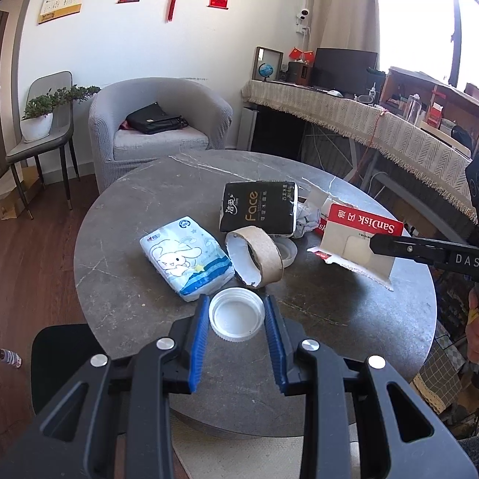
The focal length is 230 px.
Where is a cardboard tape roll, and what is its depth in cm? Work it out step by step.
Pixel: (257, 258)
Edge pixels: (244, 227), (266, 285)
Span in pixels = √((266 - 244)² + (285 - 227)²) = 62 px
Actual span ≈ 4.9 cm
Depth = focal length · actual span / span in pixels = 230 · 4.9 / 62 = 18.2 cm
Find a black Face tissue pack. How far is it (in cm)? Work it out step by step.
Pixel: (259, 212)
Edge pixels: (222, 205), (296, 209)
Span in pixels = √((296 - 222)² + (209 - 205)²) = 74 px
Actual span ≈ 7.3 cm
Depth = focal length · actual span / span in pixels = 230 · 7.3 / 74 = 22.7 cm
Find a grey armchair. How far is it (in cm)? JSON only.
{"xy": [161, 142], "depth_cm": 94.8}
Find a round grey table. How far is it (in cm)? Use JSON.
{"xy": [150, 206], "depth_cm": 26.1}
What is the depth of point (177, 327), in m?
0.09
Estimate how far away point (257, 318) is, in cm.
11.8
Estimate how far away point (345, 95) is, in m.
1.14
